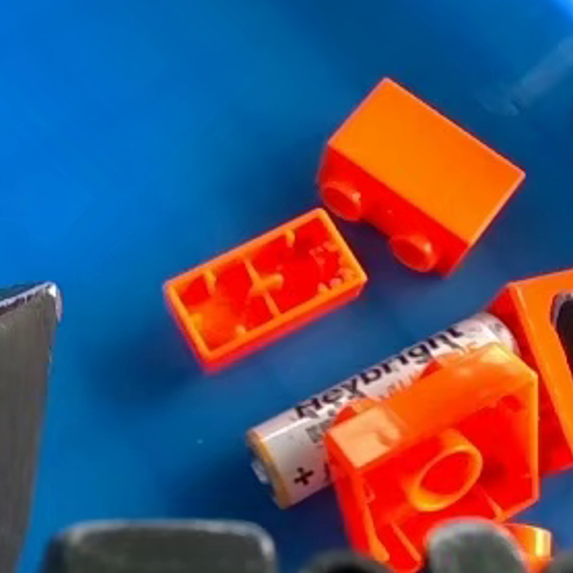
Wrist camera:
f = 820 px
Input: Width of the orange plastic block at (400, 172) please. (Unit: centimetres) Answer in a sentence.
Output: The estimated width of the orange plastic block at (400, 172) is 3.3 cm.
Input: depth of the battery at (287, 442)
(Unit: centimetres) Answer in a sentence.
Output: Along the camera's viewing axis, the battery at (287, 442) is 13.9 cm out.
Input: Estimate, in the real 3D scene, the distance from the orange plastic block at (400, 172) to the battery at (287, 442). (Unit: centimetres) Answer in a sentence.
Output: distance from the orange plastic block at (400, 172) to the battery at (287, 442) is roughly 5.6 cm
